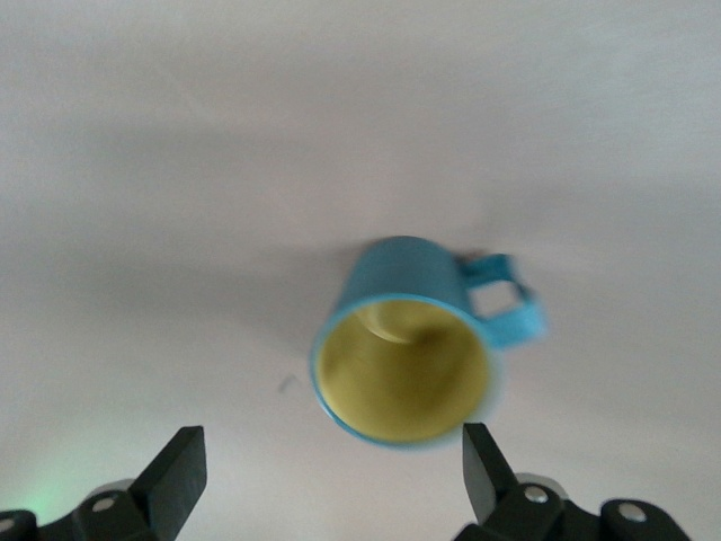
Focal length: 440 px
Q1. How far apart, point to point, are the surface at (691, 210) and the teal cup seen at (406, 360) in cm?
A1. They're about 18.0 cm apart.

Q2. How far is the teal cup seen at (406, 360) from me, looking through this camera in cm?
A2. Approximately 26.2 cm.

Q3. the depth at the surface at (197, 282) in cm?
A3. Somewhere near 28.9 cm.

Q4. Tell me how far into the scene the surface at (544, 183) sits, measured from the camera. Report lengths in cm.
A4. 24.2 cm, roughly.

Q5. Which is further into the scene, the surface at (163, 201) or the surface at (406, 34)?
A5. I think the surface at (163, 201).

